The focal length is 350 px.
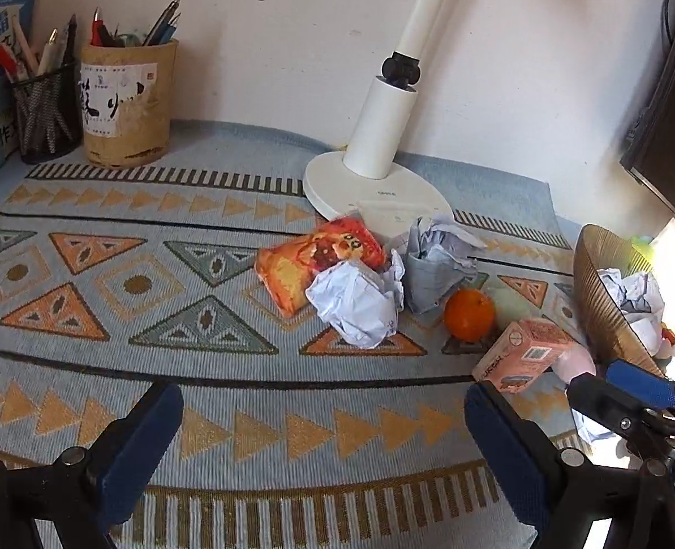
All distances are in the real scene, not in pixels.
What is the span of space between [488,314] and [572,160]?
40.9 cm

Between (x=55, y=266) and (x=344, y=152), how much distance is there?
304 millimetres

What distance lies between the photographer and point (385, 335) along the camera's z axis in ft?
0.65

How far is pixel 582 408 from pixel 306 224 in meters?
0.24

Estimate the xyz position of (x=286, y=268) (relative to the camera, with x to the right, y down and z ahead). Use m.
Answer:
(-0.032, -0.004, 0.213)

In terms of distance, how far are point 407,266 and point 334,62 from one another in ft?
0.81

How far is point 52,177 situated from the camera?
0.781 feet

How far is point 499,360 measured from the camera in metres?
0.20

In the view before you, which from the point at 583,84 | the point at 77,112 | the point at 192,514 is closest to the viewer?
the point at 192,514

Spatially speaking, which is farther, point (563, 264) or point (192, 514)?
point (563, 264)

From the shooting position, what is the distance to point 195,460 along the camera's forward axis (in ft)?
0.44

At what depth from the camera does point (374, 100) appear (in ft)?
0.96

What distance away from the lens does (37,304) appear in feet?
0.51

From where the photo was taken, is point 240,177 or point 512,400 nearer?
point 512,400

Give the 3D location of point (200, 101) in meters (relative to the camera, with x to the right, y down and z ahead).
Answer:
(-0.149, -0.192, 0.329)

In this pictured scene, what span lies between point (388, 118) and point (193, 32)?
0.723ft

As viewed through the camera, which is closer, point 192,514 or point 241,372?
point 192,514

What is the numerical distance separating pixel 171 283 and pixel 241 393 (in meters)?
0.09

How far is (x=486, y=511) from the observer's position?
0.15 m

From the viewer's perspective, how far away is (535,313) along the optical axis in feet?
0.96

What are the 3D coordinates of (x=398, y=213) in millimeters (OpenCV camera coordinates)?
(55, -54, 307)

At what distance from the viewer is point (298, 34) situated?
296 mm

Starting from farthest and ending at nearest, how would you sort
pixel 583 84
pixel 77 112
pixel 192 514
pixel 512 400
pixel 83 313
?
pixel 583 84 → pixel 77 112 → pixel 512 400 → pixel 83 313 → pixel 192 514
